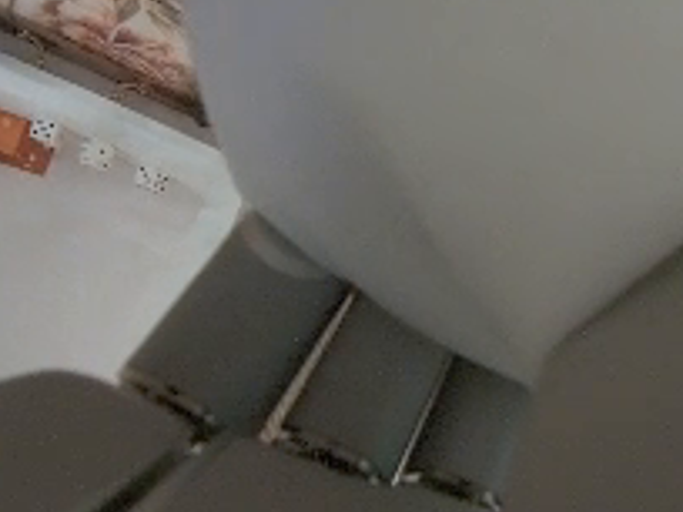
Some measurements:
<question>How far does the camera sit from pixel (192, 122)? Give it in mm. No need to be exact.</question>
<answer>471 millimetres</answer>
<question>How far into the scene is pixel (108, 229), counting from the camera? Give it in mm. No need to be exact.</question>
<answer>472 millimetres</answer>
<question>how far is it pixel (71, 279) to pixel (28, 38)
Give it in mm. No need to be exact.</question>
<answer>116 millimetres</answer>
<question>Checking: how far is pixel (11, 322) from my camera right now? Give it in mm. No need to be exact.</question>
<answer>468 millimetres</answer>
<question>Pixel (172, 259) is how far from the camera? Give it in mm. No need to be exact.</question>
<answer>478 millimetres</answer>
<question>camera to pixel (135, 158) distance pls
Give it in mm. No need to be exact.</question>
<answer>471 millimetres</answer>
